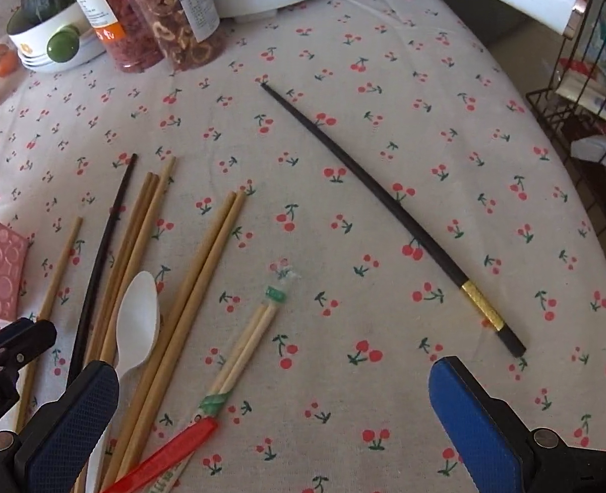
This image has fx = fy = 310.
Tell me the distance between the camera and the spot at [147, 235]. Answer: 21.8 centimeters
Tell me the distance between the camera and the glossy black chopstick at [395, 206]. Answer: 20.6 centimeters
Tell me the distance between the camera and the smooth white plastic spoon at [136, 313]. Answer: 19.1 centimeters
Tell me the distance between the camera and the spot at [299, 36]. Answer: 28.0 centimeters
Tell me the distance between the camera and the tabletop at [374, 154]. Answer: 22.8 centimeters
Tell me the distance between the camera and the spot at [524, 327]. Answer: 17.4 centimeters
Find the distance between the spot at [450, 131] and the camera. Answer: 23.0 centimeters
